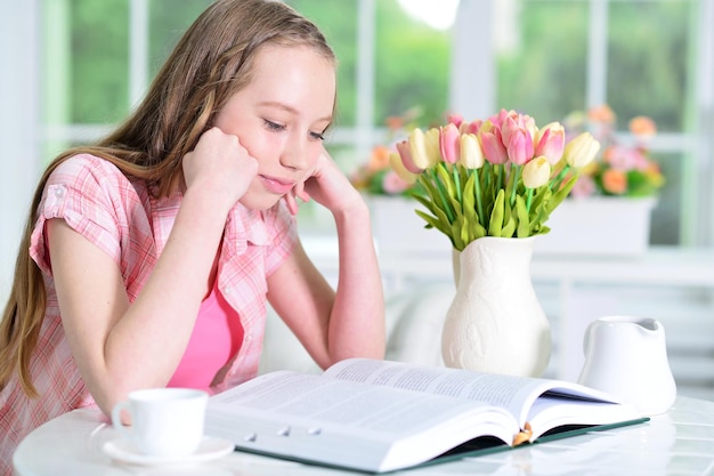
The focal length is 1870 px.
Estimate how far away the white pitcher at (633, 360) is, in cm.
279.8
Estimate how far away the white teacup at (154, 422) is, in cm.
238.8
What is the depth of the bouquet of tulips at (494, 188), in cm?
291.9
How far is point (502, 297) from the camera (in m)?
2.901
